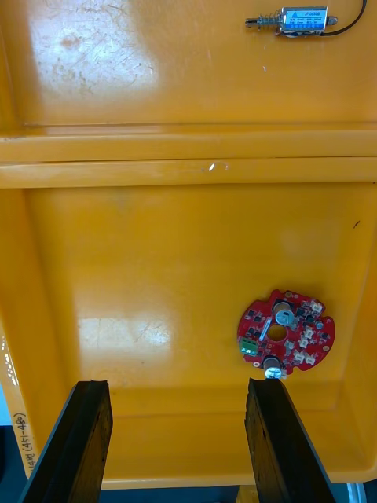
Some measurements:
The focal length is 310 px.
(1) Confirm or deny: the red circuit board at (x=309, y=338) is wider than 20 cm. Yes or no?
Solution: no
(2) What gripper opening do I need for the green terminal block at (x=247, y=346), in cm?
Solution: 1.8 cm
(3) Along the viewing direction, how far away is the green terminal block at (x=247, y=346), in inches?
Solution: 11.8 in
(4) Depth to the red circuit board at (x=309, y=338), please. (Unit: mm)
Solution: 292 mm
